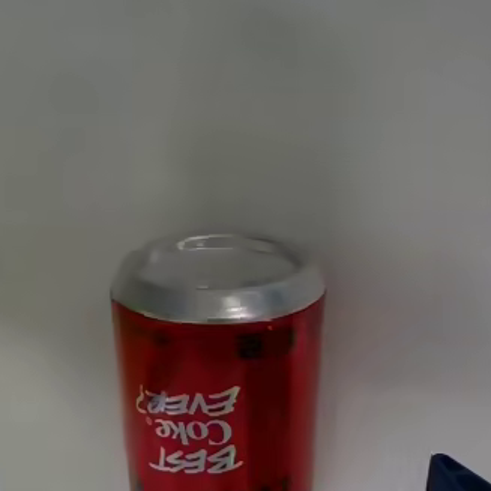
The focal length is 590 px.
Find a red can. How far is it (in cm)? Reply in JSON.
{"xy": [218, 434], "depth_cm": 13.6}
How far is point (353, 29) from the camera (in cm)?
14.0
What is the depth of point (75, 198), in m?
0.18
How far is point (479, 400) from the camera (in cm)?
16.6
